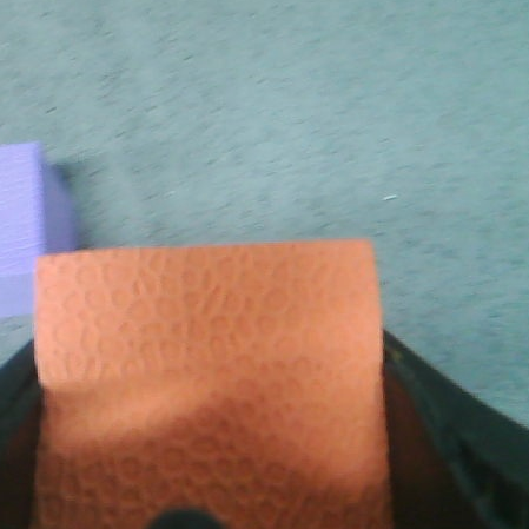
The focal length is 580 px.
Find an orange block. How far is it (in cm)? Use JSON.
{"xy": [211, 377], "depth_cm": 9.3}
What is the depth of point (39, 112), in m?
0.323
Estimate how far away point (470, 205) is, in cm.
29.4
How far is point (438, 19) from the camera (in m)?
0.339
